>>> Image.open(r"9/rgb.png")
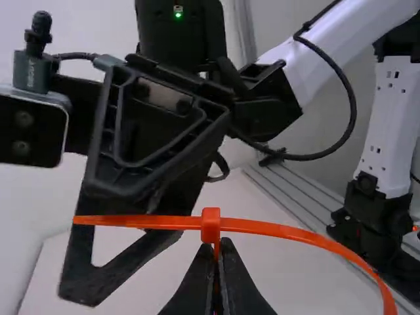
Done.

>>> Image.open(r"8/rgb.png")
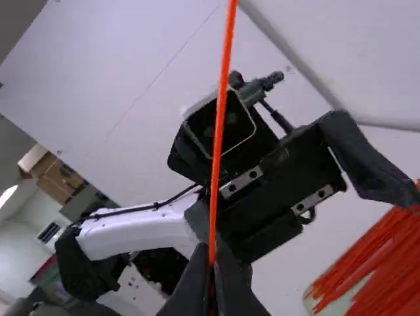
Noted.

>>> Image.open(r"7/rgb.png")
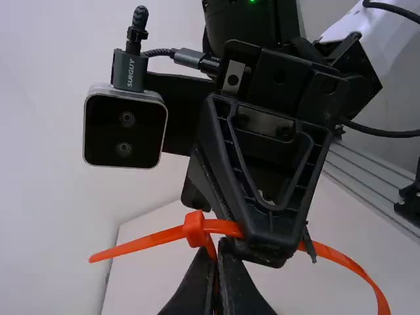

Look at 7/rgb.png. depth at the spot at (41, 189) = 24.7 in.
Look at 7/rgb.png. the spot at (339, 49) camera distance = 8.7 in.
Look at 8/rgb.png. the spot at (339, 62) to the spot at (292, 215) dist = 26.5 in.
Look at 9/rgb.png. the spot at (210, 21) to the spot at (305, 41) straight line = 3.9 in.
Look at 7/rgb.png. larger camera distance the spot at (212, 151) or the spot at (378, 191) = The spot at (378, 191).
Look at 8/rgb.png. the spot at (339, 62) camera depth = 28.1 in.
